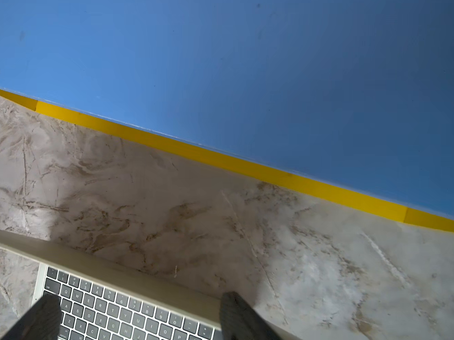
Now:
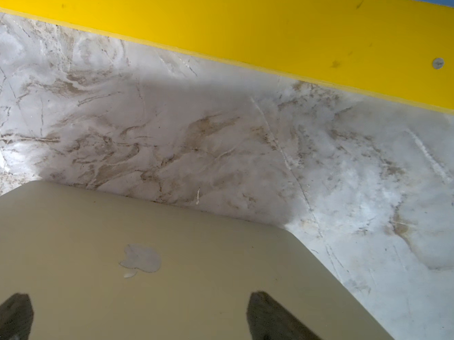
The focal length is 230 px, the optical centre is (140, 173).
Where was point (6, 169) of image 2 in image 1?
[27, 228]
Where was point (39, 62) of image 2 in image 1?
[59, 150]
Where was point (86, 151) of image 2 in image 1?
[88, 222]
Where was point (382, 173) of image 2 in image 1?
[342, 270]
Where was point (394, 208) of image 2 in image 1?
[356, 305]
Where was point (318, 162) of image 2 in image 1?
[281, 253]
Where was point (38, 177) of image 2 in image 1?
[49, 238]
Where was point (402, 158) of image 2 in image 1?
[360, 259]
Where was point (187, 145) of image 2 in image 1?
[168, 225]
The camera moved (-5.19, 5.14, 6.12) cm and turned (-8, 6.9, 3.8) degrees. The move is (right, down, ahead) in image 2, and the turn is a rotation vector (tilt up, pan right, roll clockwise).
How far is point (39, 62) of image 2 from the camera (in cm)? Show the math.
Same point in image 1: (59, 150)
Lens distortion: small, but non-square pixels can throw off triangulation
Estimated depth ≈ 27.7 cm
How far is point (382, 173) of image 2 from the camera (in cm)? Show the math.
Same point in image 1: (342, 270)
Lens distortion: small, but non-square pixels can throw off triangulation
Estimated depth ≈ 24.4 cm
